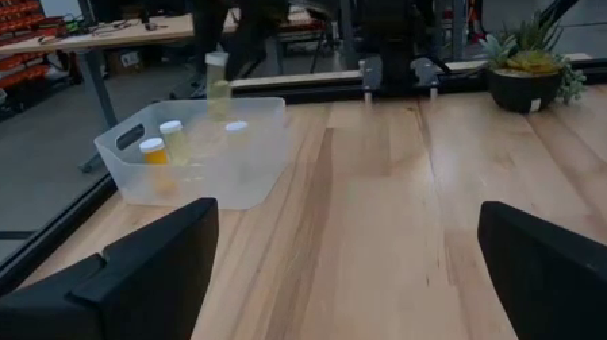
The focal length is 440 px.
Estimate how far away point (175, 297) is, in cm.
8.0
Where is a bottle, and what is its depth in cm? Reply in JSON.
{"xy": [175, 139], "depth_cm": 52.9}
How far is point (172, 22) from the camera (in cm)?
261.0
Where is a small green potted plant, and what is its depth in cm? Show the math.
Position in the image: (533, 77)
Edge pixels: (512, 30), (547, 105)
Size in pixels = √((547 - 512)² + (105 - 30)²) = 83 px
Physical size ≈ 11.9 cm
Depth = focal length · physical size / size in pixels = 440 · 11.9 / 83 = 63.1 cm
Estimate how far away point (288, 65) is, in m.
3.300
